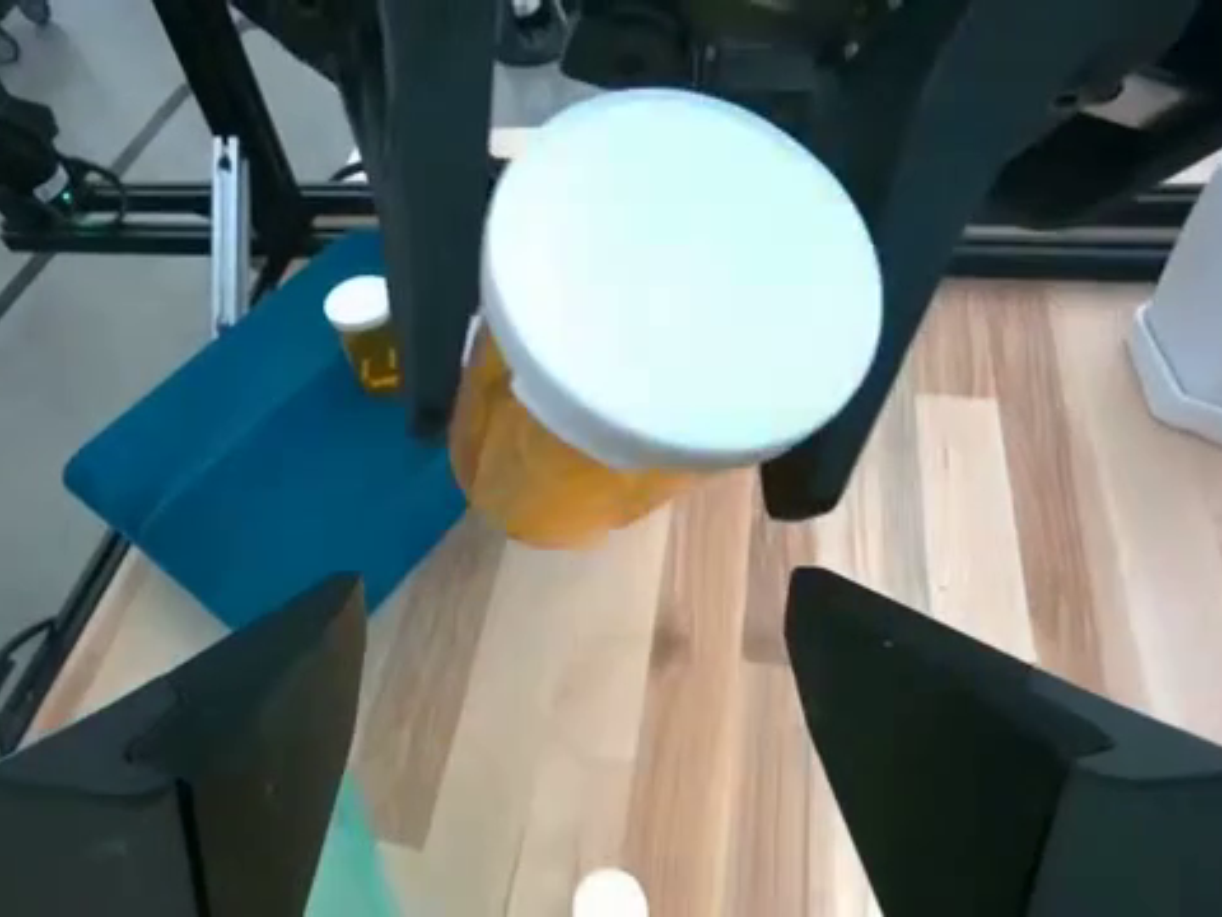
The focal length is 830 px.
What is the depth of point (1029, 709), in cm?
6.6
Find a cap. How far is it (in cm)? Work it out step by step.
Position in the image: (675, 243)
Edge pixels: (482, 278), (882, 278)
Size in the image = 882 - 482 = 400 px
Physical size ~ 4.7 cm
Depth = focal length * physical size / size in the image = 830 * 4.7 / 400 = 9.8 cm
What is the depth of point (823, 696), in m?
0.094
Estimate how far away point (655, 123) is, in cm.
9.6
